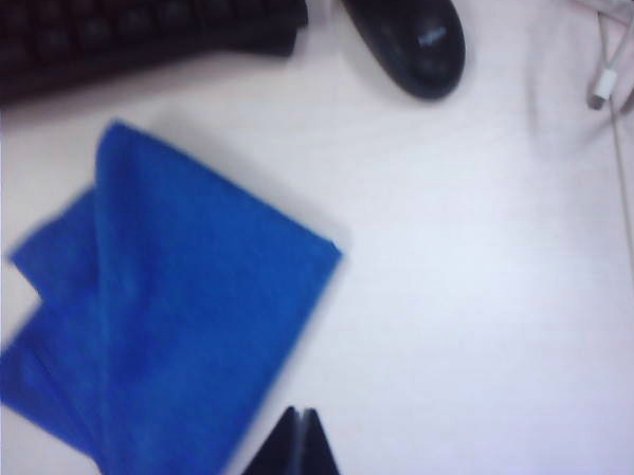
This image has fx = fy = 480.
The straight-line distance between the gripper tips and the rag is 0.203 m.
